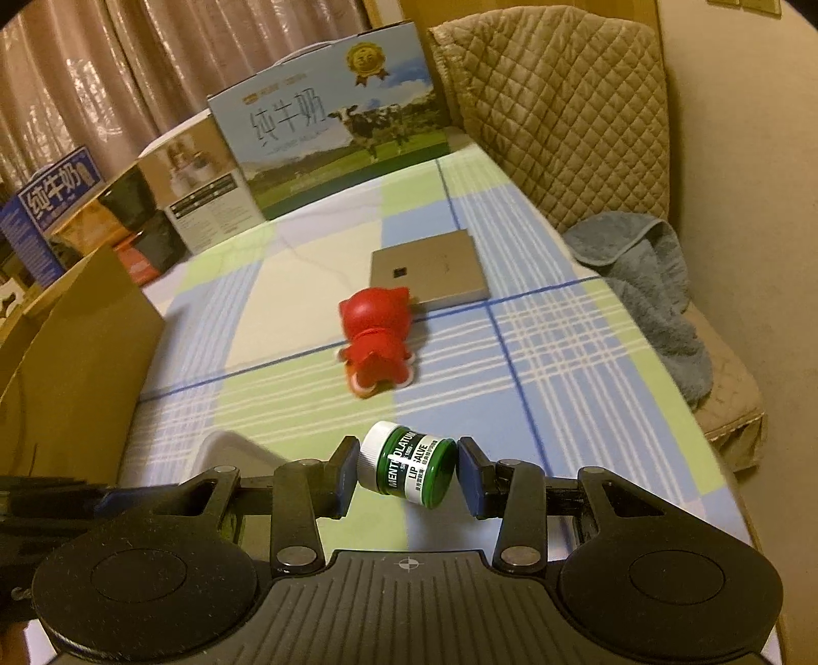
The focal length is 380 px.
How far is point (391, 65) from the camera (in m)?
0.373
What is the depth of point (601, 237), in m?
0.588
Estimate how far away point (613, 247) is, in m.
0.574
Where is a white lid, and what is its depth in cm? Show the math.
Position in the image: (379, 433)
Edges: (364, 487), (384, 421)
Span in pixels = √((384 − 364)² + (487 − 421)²) = 69 px
Actual span ≈ 2.5 cm
Distance from the camera = focal length × actual span ÷ span in pixels = 380 × 2.5 ÷ 69 = 13.8 cm
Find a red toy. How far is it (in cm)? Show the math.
Position in the image: (376, 319)
Edges: (371, 288), (377, 383)
Span in pixels = √((377 − 371)² + (383 − 288)²) = 95 px
Actual span ≈ 6.4 cm
Distance from the camera = focal length × actual span ÷ span in pixels = 380 × 6.4 ÷ 95 = 25.6 cm
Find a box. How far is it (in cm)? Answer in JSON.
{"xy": [350, 111], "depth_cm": 40.8}
